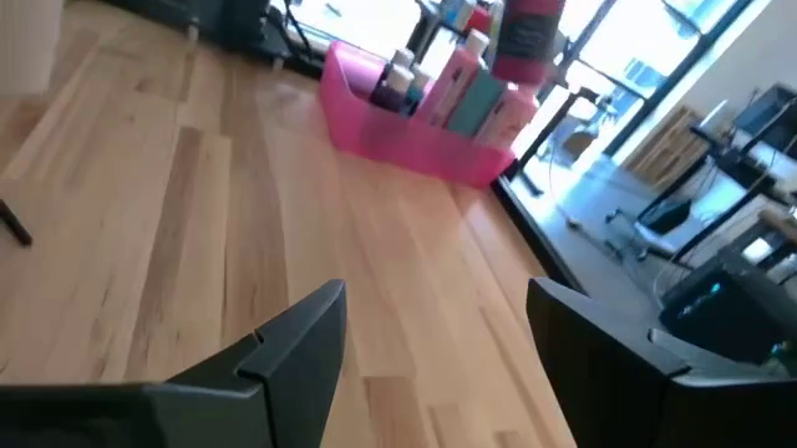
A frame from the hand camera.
Work out how far left or right the magenta paint bottle at x=529, y=24 is from the claw.
Best guess: 53 mm right.
Project the fingertip-to-white ribbed cup at x=23, y=37 vector onto the approach axis: how long is it?
Around 214 mm to go.
How far in front of the tool tip does the magenta paint bottle at x=529, y=24 sit along the gripper's axis, ignoring sideways offset?
About 136 mm, forward only.
How much should the claw move across and up or down to aim at the white ribbed cup at x=23, y=37?
280 mm left and 79 mm up, then it's aligned.
